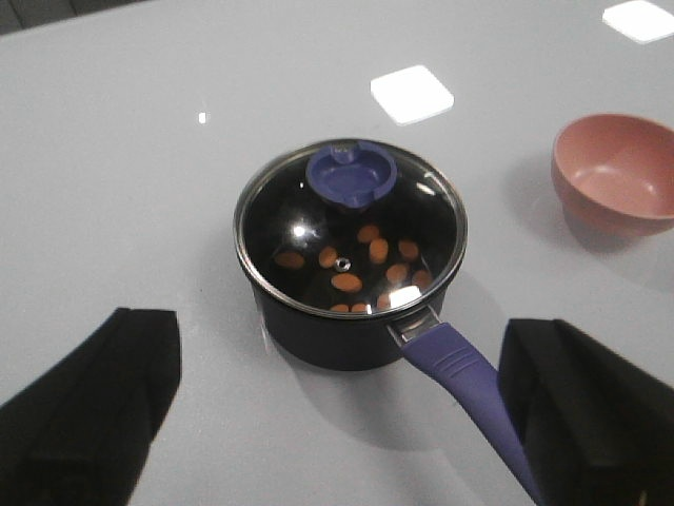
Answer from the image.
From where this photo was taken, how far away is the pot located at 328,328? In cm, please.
Somewhere near 34.5 centimetres.
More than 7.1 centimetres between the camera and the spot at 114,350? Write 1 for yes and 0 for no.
1
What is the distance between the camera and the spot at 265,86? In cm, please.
Estimated at 64.2 centimetres.
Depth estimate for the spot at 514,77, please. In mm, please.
Its depth is about 649 millimetres.
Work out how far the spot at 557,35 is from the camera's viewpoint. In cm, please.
I'd say 70.5 centimetres.
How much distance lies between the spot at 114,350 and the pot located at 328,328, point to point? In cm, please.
Roughly 25.6 centimetres.
